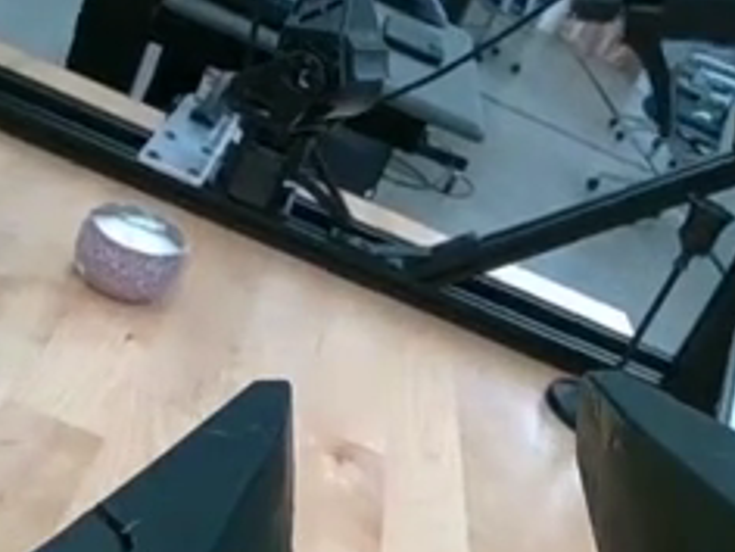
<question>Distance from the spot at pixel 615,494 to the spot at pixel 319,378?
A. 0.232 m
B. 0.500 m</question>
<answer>B</answer>
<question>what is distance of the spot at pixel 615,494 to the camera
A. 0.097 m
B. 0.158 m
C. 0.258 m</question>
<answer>A</answer>
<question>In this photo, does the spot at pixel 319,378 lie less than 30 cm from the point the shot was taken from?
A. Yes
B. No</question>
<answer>B</answer>
